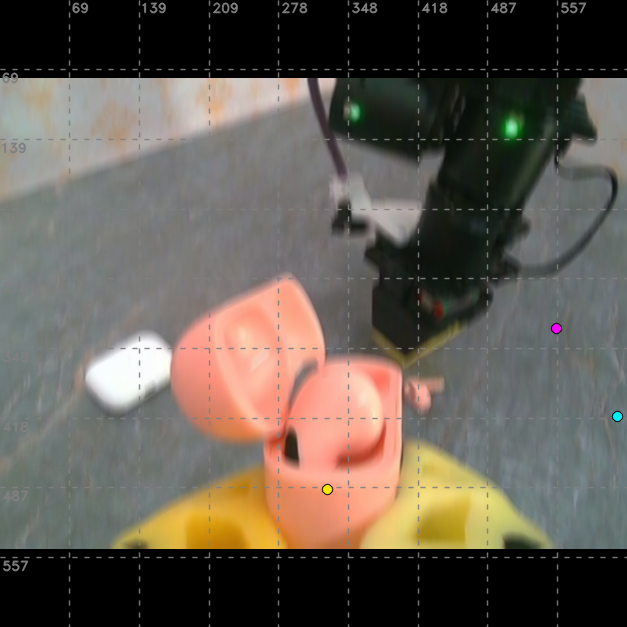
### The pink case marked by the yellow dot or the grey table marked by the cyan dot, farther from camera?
the grey table

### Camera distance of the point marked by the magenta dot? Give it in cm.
around 41.2 centimetres

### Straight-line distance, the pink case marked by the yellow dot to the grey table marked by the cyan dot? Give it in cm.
around 36.8 centimetres

